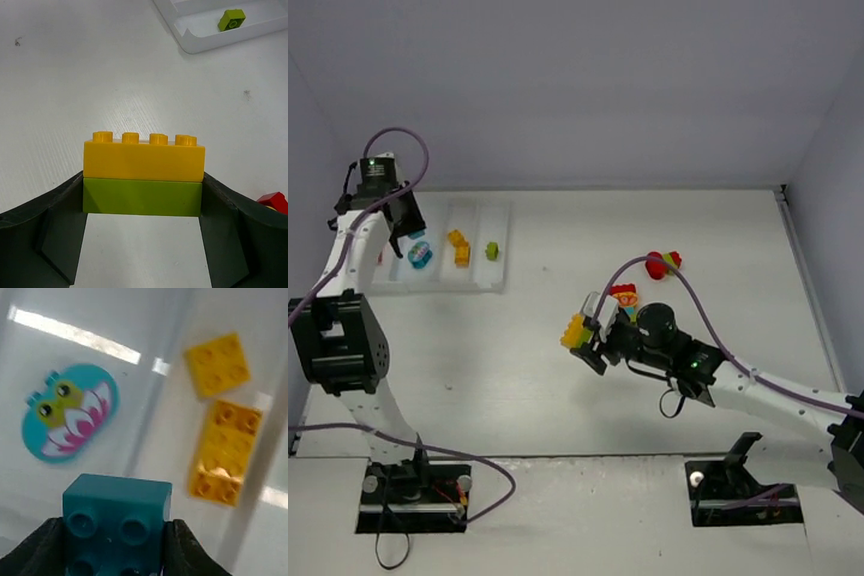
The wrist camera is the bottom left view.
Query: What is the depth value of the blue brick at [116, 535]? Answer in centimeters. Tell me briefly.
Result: I'd estimate 13.1 centimeters.
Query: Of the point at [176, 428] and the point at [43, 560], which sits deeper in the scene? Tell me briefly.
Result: The point at [176, 428], I'd say.
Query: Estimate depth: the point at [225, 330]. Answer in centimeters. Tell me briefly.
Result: 30.2 centimeters or so.
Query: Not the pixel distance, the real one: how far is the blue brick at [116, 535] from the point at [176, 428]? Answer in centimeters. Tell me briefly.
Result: Somewhere around 17.4 centimeters.
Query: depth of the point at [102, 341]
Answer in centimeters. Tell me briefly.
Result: 29.0 centimeters from the camera.
